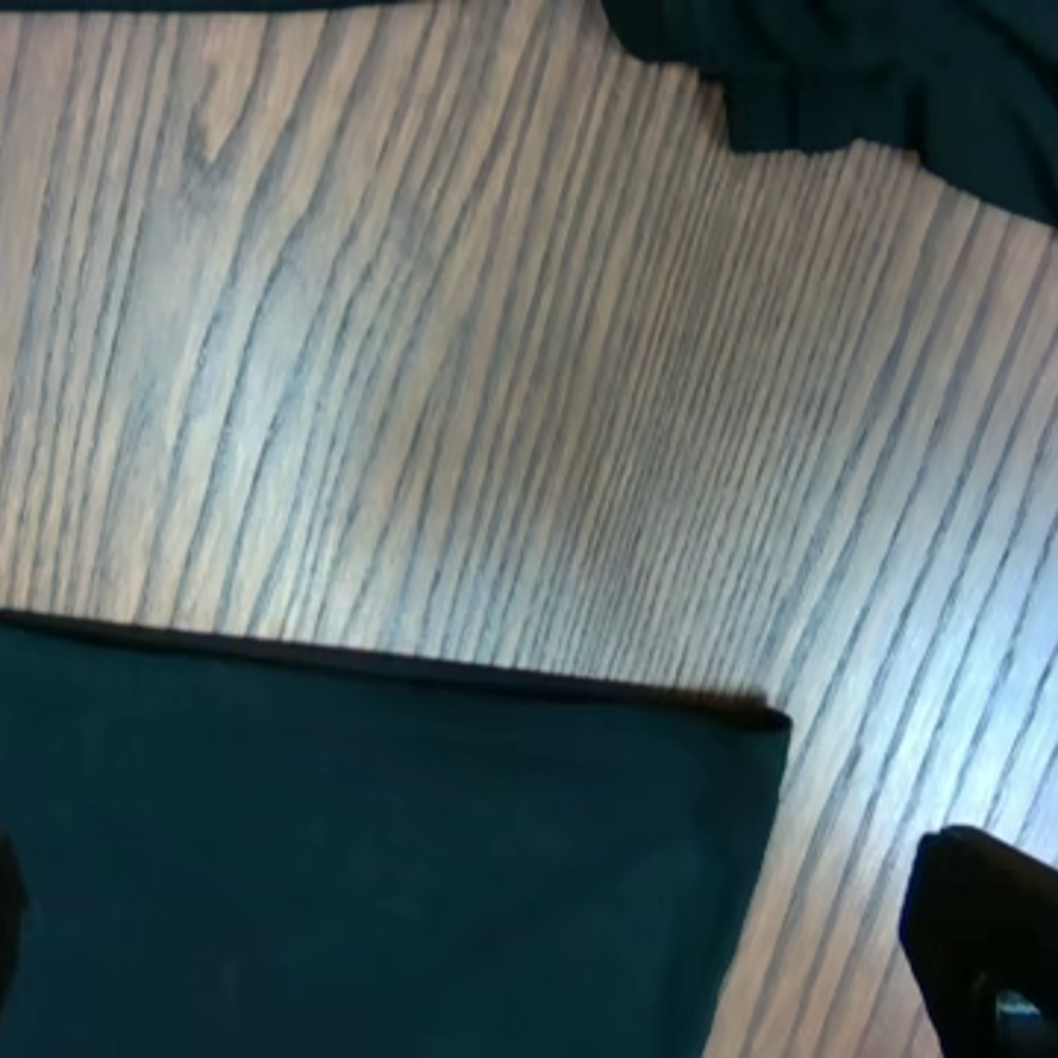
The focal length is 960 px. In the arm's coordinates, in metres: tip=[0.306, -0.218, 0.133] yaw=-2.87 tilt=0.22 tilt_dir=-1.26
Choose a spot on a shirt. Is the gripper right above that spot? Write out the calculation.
Shirt: at (721, 753)
Where the gripper would land: (469, 547)
Offset right in the picture ~ 0.063 m
Offset up in the picture ~ -0.052 m
Picture right, in the arm's axes = (cos(yaw), sin(yaw)) = (cos(-2.87), sin(-2.87)) = (-0.963, -0.268)
Picture up, in the arm's axes = (-sin(yaw), cos(yaw)) = (0.268, -0.963)
Move = offset right * picture right + offset up * picture up = 0.063 * (-0.963, -0.268) + (-0.052) * (0.268, -0.963) = (-0.075, 0.033) m
New position = tip + move = (0.306, -0.218) + (-0.075, 0.033) = (0.231, -0.185) m
Distance to move = sqrt((-0.075)**2 + 0.033**2) = 0.082 m
Lined up (within 0.02 m)? 0.082 >= 0.02, so no
